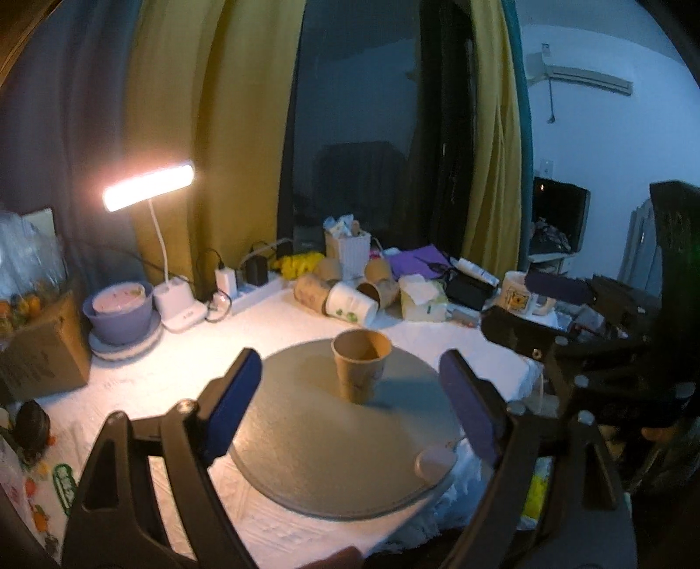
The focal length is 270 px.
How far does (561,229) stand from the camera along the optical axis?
4.471 feet

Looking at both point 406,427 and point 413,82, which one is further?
point 413,82

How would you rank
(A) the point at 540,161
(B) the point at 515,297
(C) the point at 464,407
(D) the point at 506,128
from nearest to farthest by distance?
(C) the point at 464,407 → (B) the point at 515,297 → (D) the point at 506,128 → (A) the point at 540,161

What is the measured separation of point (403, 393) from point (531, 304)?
409mm

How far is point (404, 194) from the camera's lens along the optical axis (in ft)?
4.016

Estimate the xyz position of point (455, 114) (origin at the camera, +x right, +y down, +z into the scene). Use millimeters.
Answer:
(515, -810, 1023)

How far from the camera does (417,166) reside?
4.053ft

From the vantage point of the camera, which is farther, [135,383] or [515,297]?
[515,297]

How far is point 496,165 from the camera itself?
3.346 ft

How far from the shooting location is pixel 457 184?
44.73 inches

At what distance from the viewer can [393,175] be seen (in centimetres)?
110.2

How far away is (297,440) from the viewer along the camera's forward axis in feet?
0.904

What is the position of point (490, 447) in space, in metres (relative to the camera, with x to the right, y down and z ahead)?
(0.045, 0.052, 0.064)

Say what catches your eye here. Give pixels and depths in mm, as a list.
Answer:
- round grey mat [306, 464]: 246 mm
- brown paper cup [362, 367]: 296 mm

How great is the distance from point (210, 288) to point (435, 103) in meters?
1.266

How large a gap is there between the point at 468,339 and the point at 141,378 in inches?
23.19

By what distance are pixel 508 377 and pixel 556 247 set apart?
1.469 meters

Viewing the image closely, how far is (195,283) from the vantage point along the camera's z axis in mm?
538
